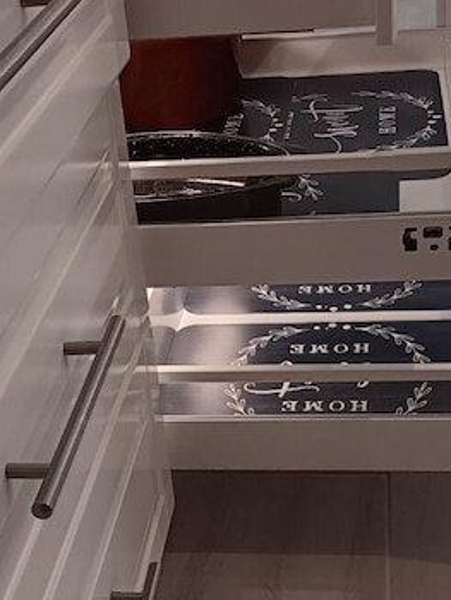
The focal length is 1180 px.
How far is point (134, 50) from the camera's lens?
63.3 inches

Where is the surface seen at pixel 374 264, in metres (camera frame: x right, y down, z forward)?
(0.16, -0.04, 1.24)

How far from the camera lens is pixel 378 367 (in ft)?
4.31

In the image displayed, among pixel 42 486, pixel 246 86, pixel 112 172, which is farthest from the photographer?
pixel 246 86

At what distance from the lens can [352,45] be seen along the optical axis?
1818mm

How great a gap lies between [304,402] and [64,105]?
0.64 metres

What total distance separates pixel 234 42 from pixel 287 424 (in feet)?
2.33

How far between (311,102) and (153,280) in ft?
1.73

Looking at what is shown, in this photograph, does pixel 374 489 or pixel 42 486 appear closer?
pixel 42 486

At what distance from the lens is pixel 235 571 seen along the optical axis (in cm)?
144

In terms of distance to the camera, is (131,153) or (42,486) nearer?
(42,486)

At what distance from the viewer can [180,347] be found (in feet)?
5.16

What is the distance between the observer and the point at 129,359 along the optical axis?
115 centimetres

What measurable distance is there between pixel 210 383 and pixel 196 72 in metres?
0.47

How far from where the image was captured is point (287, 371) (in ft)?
4.42

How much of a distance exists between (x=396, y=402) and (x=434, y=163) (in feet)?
1.07

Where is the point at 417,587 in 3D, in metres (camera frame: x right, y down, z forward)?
(0.23, 0.34, 1.39)

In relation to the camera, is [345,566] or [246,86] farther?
[246,86]

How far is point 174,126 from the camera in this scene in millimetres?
1639

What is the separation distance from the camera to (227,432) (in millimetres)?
1337

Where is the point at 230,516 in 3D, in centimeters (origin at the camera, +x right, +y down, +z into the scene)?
(1, 29, 153)

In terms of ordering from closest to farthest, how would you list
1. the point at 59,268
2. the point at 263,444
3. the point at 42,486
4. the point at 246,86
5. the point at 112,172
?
1. the point at 42,486
2. the point at 59,268
3. the point at 112,172
4. the point at 263,444
5. the point at 246,86

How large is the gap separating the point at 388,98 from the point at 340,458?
577 millimetres
